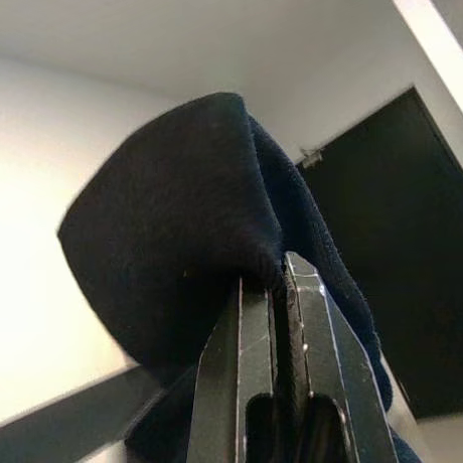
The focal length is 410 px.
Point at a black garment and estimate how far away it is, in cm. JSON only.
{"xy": [197, 203], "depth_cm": 9.9}
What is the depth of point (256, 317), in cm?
7.8
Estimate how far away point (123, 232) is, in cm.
10.6
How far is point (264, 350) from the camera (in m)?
0.07
